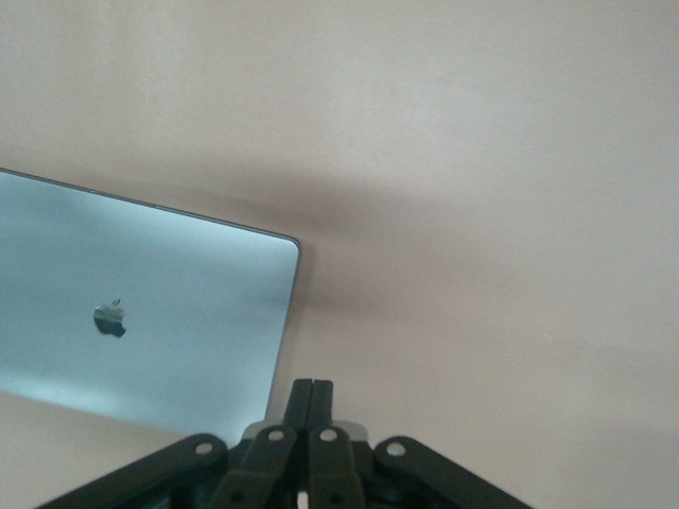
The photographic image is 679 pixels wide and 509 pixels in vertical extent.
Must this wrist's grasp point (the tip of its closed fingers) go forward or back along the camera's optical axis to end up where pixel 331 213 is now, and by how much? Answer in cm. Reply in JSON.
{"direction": "forward", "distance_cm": 17.3}

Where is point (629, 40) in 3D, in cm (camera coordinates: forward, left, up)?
(29.6, -20.9, 15.7)

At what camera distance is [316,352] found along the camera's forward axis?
36.8cm

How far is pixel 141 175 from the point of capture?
1.103 ft

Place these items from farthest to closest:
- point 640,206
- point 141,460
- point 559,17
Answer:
point 640,206, point 559,17, point 141,460

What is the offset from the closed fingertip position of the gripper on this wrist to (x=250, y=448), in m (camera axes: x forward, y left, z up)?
(-0.052, 0.014, 0.007)

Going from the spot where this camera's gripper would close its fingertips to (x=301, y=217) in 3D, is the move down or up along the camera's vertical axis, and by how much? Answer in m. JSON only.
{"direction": "up", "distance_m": 0.091}

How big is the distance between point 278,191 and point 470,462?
12.23 inches

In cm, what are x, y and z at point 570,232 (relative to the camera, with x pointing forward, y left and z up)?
(33.2, -18.6, 1.9)

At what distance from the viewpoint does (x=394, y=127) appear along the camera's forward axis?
1.044 feet

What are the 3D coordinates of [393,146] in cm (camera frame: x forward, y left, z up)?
(32.2, -4.0, 8.6)

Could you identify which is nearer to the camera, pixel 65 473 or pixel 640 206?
pixel 640 206

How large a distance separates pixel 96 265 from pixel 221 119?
164 millimetres

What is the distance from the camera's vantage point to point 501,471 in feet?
1.28

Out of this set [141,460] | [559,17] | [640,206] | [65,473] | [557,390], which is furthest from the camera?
[65,473]

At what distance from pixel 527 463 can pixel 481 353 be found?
127 millimetres

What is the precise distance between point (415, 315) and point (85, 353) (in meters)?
0.30

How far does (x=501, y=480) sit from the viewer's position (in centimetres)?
39.4

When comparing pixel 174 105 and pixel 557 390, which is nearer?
pixel 174 105

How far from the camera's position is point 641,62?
29.9 cm

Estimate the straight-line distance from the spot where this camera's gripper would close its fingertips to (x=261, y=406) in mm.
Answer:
233

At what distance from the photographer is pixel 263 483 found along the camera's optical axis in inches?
3.54

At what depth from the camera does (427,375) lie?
1.212 feet

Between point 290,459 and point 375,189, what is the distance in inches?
9.86

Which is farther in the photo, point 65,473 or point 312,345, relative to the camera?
point 65,473

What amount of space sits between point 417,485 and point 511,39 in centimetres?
31.4

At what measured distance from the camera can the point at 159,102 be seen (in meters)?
0.32
